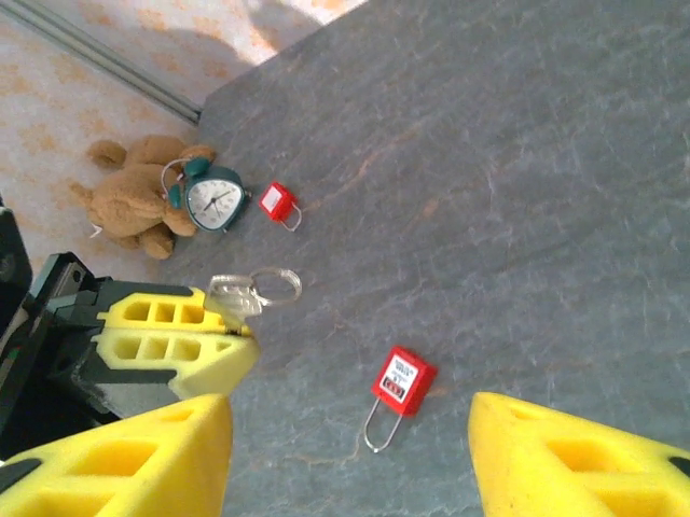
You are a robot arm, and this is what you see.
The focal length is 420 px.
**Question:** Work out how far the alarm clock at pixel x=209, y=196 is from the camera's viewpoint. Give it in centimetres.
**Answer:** 58.9 centimetres

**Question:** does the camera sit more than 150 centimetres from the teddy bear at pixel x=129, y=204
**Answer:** no

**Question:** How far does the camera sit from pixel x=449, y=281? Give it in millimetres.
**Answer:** 367 millimetres

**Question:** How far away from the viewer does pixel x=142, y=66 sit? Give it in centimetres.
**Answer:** 79.3 centimetres

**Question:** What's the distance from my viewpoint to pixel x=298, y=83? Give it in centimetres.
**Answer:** 63.3 centimetres

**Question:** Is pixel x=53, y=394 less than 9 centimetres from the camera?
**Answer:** no

